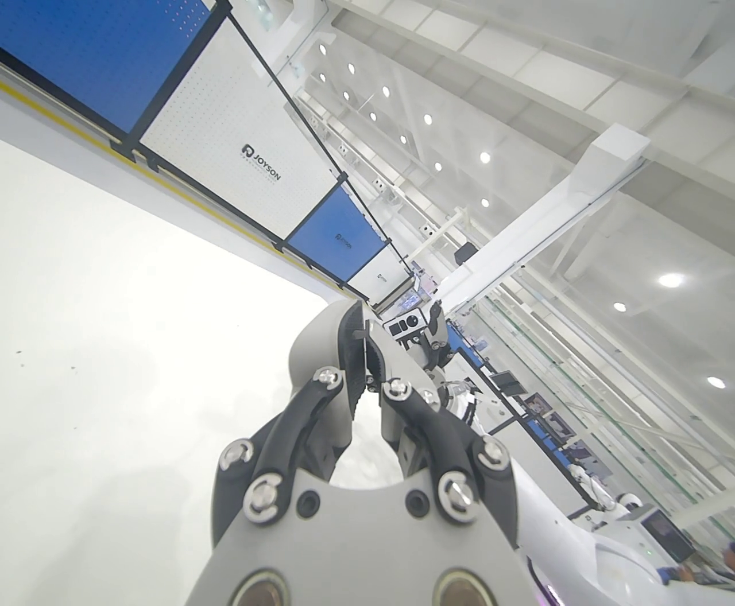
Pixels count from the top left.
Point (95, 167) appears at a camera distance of 1290 millimeters.
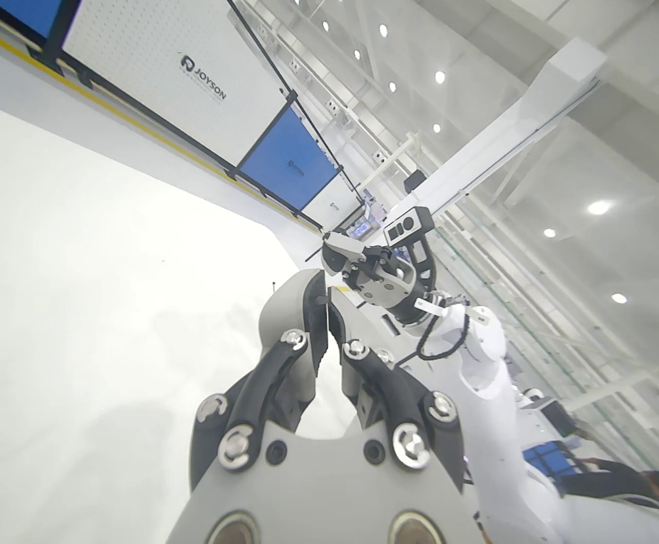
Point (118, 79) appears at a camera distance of 1374 millimeters.
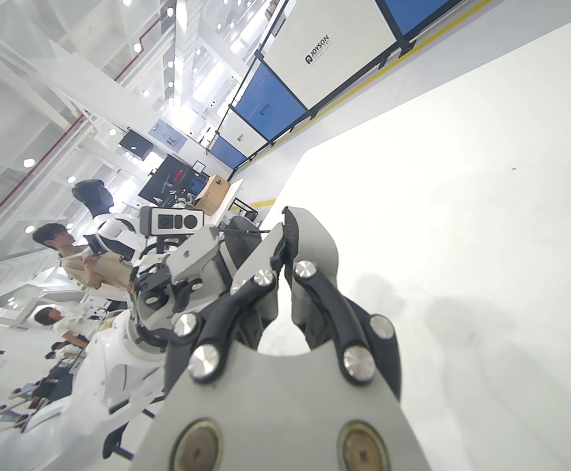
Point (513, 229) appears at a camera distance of 188 millimeters.
